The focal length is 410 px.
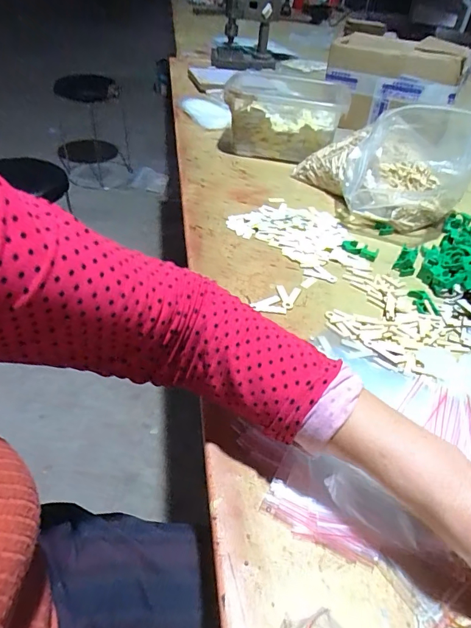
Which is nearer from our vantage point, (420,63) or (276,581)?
(276,581)

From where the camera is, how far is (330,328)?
0.491 meters

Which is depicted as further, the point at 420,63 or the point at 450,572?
the point at 420,63

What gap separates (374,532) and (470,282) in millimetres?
373

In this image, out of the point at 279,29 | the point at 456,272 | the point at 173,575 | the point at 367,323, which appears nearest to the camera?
the point at 173,575

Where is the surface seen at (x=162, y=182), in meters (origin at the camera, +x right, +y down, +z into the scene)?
(-0.364, -0.662, 2.114)

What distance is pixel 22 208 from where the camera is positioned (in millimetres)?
230

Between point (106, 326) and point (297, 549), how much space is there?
0.217 meters

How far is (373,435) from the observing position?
27.1 cm

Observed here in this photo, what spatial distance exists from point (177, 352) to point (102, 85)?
6.258ft

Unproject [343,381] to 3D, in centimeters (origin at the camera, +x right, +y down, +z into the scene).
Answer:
(7.8, 4.8, 29.2)

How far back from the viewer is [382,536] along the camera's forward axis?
312mm

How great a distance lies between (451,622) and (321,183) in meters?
0.663

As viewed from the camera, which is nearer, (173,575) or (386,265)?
(173,575)

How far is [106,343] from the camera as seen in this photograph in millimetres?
287

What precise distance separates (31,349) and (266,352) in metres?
0.158

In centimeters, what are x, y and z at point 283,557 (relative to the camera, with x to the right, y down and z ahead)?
(3.6, 18.2, 30.1)

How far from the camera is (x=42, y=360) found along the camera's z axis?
0.947ft

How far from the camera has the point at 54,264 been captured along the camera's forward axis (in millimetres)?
236

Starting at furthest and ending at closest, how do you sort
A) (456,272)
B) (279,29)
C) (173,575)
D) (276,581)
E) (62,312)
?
(279,29)
(456,272)
(173,575)
(276,581)
(62,312)

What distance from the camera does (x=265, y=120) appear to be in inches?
31.12

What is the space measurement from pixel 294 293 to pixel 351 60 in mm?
698

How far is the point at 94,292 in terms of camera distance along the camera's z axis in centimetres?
25.5
